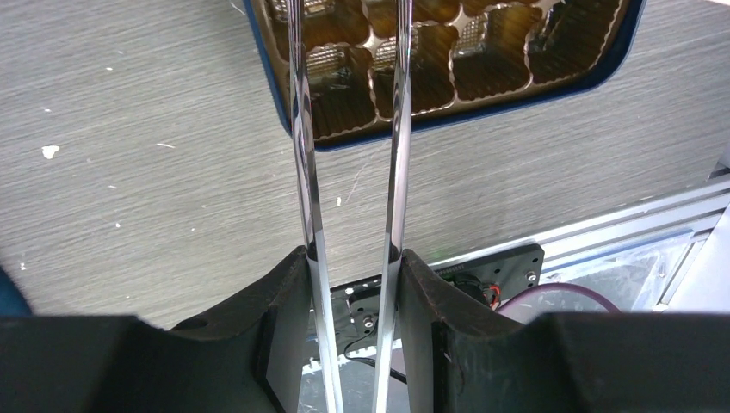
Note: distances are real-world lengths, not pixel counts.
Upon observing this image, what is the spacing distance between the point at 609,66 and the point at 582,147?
0.393ft

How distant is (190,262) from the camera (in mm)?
298

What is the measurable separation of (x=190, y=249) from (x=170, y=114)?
0.369 feet

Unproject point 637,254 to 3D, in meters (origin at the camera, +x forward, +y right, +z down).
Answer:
(0.415, 0.311, 0.049)

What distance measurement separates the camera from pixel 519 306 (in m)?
0.416

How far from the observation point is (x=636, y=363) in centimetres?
3.2

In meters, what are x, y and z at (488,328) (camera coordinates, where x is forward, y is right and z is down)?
(0.072, 0.025, 0.023)

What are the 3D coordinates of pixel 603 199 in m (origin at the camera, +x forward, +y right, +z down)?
(0.350, 0.230, -0.011)

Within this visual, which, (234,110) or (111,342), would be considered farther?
(234,110)

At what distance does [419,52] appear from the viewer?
19.6 centimetres

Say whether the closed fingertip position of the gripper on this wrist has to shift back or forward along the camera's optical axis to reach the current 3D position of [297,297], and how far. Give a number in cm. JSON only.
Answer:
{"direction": "back", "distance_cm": 4.2}

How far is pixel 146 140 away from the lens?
23.0cm

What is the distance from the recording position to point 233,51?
209 millimetres

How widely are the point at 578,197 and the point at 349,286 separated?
22.7cm

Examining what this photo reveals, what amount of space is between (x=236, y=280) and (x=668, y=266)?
49.2 centimetres

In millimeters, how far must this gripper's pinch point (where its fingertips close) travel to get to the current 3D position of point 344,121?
86

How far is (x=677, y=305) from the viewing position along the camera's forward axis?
49.6cm

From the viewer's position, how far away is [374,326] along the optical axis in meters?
0.386

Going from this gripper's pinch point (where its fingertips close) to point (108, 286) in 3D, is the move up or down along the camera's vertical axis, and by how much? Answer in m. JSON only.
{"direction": "down", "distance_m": 0.043}

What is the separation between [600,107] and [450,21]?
0.598 feet

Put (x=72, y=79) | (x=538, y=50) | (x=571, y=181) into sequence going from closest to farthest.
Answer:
1. (x=72, y=79)
2. (x=538, y=50)
3. (x=571, y=181)

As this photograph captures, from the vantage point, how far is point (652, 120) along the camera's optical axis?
0.994 feet

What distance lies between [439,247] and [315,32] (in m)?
0.226

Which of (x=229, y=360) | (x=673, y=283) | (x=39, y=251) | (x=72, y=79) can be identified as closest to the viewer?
(x=229, y=360)

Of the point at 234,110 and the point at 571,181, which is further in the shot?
the point at 571,181

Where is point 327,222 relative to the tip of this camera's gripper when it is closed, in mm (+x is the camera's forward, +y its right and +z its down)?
(150, -23, -9)

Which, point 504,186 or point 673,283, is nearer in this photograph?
point 504,186
